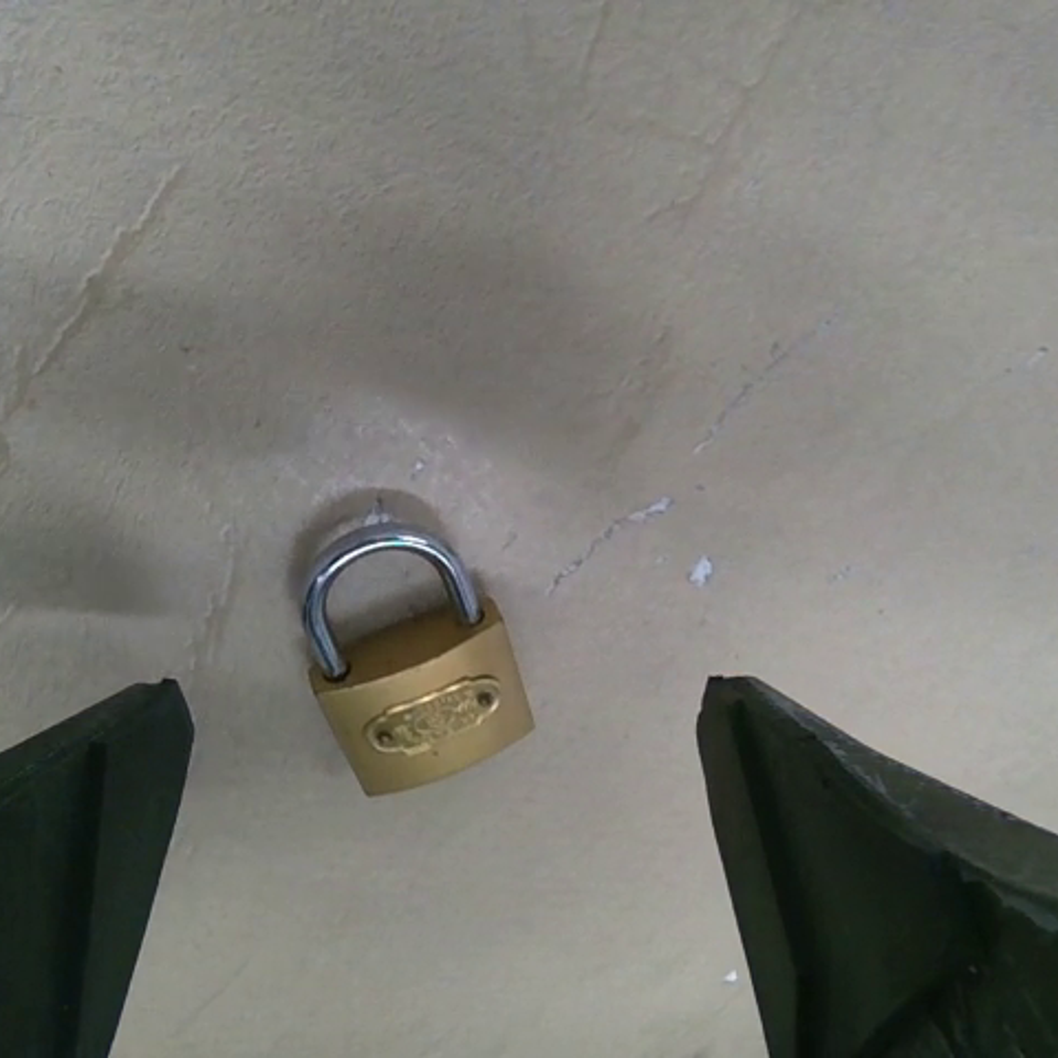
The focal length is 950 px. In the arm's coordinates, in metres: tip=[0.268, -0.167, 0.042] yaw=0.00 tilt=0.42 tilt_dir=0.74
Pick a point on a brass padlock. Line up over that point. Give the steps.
Brass padlock: pixel (422, 693)
Going straight down, the gripper lands at: (397, 584)
Gap right in the image ≈ 0.001 m
Gap up in the image ≈ -0.016 m
Image right, in the arm's axes = (cos(yaw), sin(yaw)) = (cos(0.00), sin(0.00)) = (1.000, 0.000)
Image up, in the arm's axes = (-sin(yaw), cos(yaw)) = (0.000, 1.000)
Move = gap right · image right + gap up · image up = 0.001 · (1.000, 0.000) + (-0.016) · (0.000, 1.000) = (0.001, -0.016) m
Target = tip + move = (0.268, -0.167) + (0.001, -0.016) = (0.269, -0.183) m
Distance to move = √(0.001² + (-0.016)²) = 0.016 m
Already lined up (within 0.02 m)? 0.016 < 0.02, so yes
